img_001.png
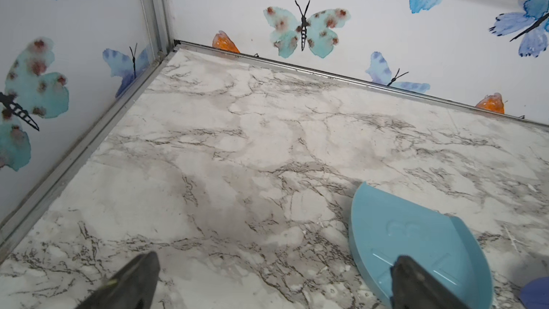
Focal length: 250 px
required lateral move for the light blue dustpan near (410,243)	Right
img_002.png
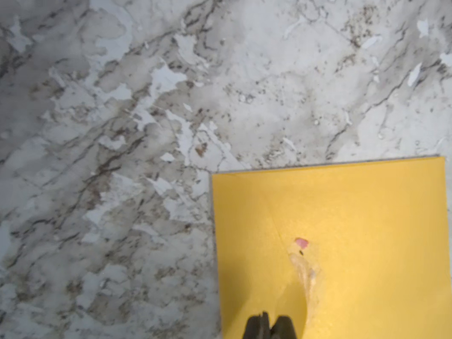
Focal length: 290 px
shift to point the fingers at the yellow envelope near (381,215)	54mm right, then 9mm up
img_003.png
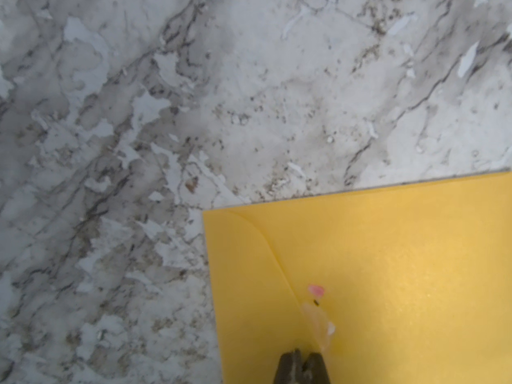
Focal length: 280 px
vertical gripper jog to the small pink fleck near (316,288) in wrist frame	22mm up
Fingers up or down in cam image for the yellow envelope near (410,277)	Up
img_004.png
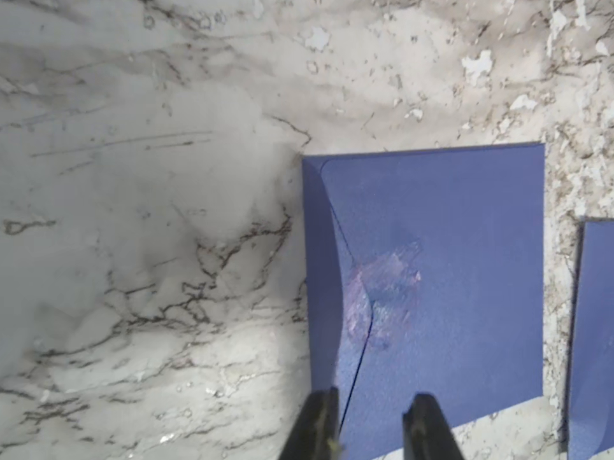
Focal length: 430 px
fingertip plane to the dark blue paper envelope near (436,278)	71mm
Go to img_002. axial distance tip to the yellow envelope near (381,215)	45mm
